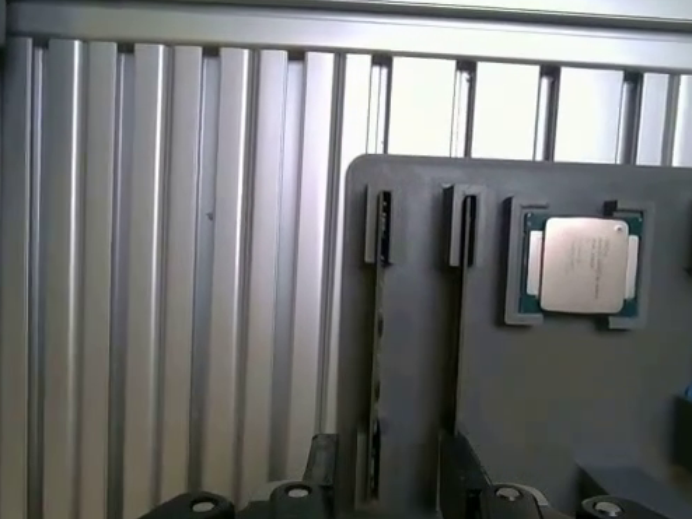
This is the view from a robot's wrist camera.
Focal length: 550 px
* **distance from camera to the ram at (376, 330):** 25 centimeters
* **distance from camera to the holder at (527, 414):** 26 centimeters
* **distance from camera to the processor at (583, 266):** 24 centimeters
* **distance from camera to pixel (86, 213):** 26 centimeters
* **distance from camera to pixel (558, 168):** 26 centimeters
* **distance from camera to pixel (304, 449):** 26 centimeters
